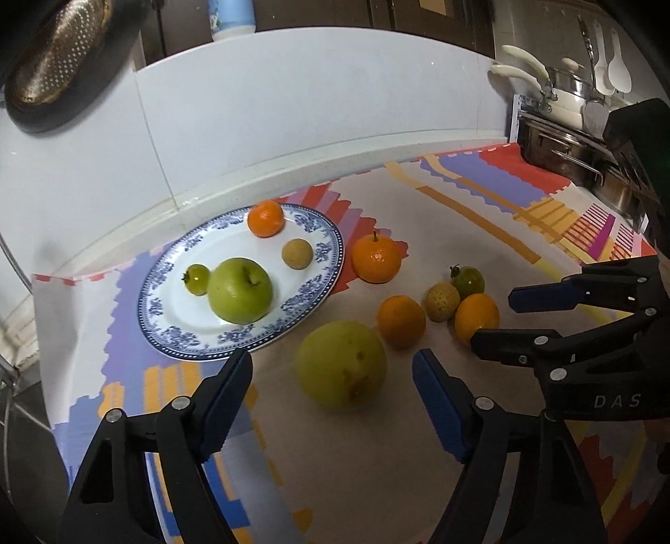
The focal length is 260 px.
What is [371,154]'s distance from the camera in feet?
1.17

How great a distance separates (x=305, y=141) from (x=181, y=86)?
0.19 m

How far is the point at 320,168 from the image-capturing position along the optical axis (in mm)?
336

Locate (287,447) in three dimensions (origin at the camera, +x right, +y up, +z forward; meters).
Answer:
(-0.025, -0.094, 0.124)

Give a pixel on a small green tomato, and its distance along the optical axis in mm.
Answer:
[197,279], 209 mm

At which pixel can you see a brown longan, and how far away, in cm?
(296, 252), 21.8 cm

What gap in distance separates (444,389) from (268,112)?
0.34 meters

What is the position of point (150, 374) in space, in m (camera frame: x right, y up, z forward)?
(-0.150, -0.074, 0.164)

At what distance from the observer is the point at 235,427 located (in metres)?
0.14

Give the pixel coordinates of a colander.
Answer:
(59,59)

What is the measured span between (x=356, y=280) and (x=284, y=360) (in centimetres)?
8.9

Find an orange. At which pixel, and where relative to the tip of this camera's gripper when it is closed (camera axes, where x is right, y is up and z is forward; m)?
(265, 218), offset (-0.070, 0.104, 0.127)

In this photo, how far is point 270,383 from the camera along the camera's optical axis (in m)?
0.16

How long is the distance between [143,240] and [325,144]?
0.946 feet

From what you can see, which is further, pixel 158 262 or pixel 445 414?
pixel 158 262

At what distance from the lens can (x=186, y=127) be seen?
0.23 metres

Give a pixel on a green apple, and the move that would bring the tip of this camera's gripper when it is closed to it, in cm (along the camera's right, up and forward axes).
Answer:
(240, 290), offset (-6.1, 3.1, 3.4)

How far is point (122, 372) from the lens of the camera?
0.540ft

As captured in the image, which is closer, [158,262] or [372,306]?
[372,306]

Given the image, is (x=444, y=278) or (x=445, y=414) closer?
(x=445, y=414)

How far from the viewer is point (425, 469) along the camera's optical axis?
10.5 cm

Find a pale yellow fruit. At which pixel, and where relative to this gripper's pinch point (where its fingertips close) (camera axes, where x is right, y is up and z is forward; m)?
(442,301), offset (0.075, 0.023, 0.033)

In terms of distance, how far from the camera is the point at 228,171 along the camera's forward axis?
11.62 inches
